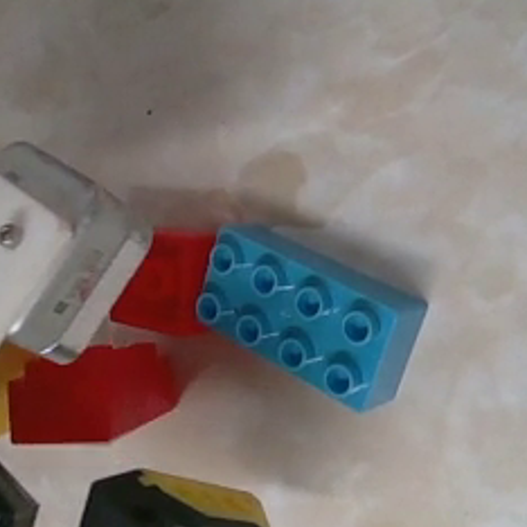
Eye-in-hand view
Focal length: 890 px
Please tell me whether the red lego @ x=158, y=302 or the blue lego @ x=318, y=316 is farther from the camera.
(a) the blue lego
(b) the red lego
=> (b)
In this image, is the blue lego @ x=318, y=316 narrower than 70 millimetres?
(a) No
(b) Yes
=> (b)
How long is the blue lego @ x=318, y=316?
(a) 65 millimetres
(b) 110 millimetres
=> (a)
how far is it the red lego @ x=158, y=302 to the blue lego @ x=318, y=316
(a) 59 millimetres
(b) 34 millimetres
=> (a)
